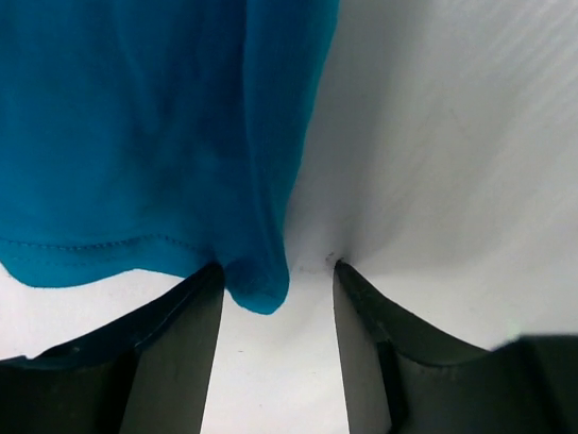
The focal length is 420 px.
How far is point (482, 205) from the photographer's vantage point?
0.12 m

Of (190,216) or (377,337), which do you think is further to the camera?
(190,216)

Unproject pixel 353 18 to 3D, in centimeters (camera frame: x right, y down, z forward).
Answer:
(1.3, -3.9, 8.1)

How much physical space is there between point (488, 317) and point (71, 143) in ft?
0.53

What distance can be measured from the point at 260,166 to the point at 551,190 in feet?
0.27

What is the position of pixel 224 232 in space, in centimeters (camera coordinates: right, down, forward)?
(-1.8, 0.4, 11.9)

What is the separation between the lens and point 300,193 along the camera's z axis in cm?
11.7

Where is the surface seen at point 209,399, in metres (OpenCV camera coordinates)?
(-0.048, 0.110, 0.249)

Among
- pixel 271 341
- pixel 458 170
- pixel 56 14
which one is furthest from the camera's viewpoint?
pixel 271 341

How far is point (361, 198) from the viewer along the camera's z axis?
0.12 m

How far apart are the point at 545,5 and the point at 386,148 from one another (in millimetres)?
43

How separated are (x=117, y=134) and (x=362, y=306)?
0.222ft

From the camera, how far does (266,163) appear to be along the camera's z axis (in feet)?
0.32

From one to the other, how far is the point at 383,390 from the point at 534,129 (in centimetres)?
7.4

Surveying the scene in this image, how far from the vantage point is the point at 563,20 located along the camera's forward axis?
0.08 meters

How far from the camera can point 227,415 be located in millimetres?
272

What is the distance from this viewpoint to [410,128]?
10.0cm

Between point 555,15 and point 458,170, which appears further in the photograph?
point 458,170

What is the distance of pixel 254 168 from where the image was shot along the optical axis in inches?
3.91

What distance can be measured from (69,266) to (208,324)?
4.3 cm

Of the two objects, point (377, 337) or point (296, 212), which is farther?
point (296, 212)

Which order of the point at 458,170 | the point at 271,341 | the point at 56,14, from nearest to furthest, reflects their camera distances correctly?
1. the point at 56,14
2. the point at 458,170
3. the point at 271,341

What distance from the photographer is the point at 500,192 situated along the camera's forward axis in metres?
0.12
